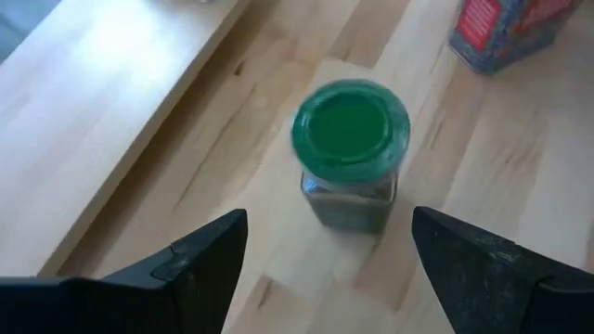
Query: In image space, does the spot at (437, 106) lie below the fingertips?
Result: No.
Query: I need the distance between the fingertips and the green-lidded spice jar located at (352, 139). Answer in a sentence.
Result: The straight-line distance between the gripper tips and the green-lidded spice jar located at (352, 139) is 3.1 cm.
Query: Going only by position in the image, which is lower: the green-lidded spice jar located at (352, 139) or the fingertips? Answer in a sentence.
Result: The fingertips are lower in the image.
